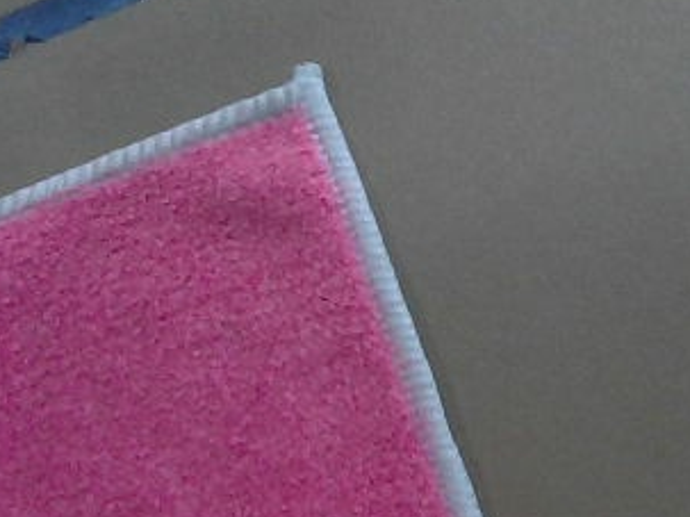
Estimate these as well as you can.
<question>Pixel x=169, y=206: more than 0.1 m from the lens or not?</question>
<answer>Yep</answer>
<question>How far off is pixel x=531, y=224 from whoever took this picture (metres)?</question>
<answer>Roughly 0.222 m</answer>
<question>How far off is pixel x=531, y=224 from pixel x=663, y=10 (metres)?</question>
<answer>Roughly 0.054 m</answer>
